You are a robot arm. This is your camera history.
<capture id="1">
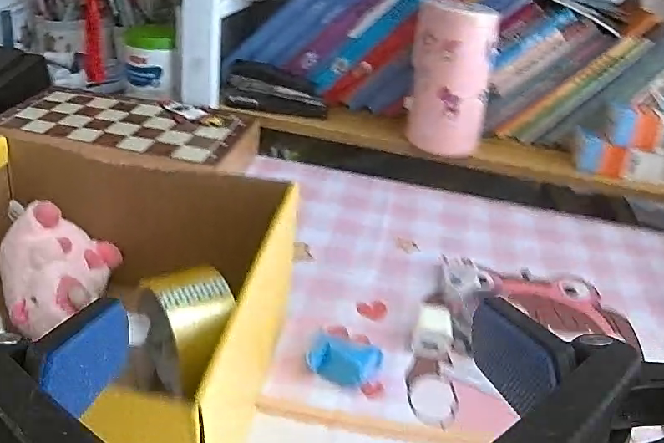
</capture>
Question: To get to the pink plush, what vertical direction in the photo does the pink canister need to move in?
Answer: Down.

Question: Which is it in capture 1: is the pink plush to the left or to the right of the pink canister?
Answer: Left.

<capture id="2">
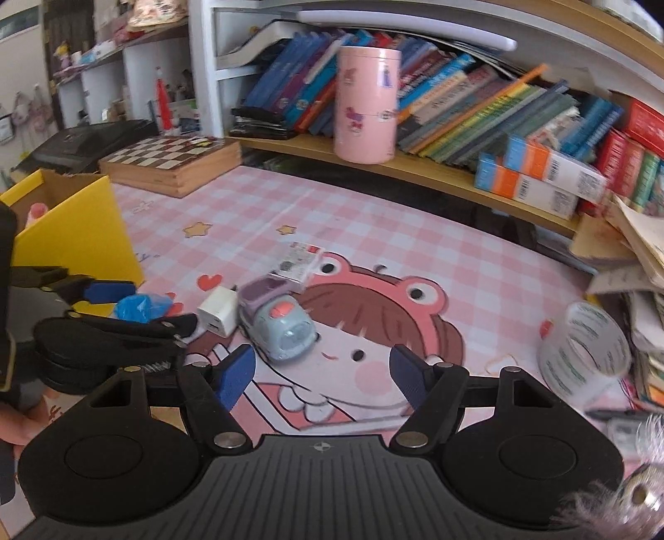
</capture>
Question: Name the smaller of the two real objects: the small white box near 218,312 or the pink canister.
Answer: The small white box.

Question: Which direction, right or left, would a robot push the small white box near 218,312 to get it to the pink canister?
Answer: Right.

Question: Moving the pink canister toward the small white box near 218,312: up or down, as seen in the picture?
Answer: Down.

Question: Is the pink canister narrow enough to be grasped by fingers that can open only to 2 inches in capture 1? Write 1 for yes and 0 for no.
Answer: 0

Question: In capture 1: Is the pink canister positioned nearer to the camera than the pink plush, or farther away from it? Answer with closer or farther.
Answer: Farther.

